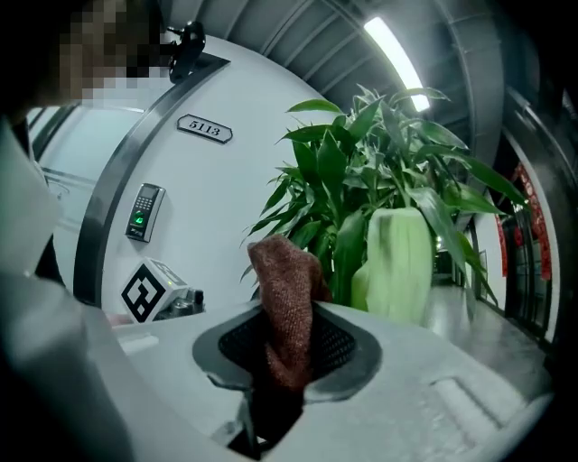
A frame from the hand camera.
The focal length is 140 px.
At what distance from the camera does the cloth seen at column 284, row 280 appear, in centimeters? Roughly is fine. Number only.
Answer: 8
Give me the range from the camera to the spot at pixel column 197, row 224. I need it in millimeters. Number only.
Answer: 415
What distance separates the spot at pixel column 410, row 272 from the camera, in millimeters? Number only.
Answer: 77
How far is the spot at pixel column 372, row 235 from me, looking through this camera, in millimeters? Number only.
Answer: 109
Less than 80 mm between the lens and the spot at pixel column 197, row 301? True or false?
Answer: False
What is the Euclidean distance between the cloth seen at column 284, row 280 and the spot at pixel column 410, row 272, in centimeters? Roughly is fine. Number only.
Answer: 9
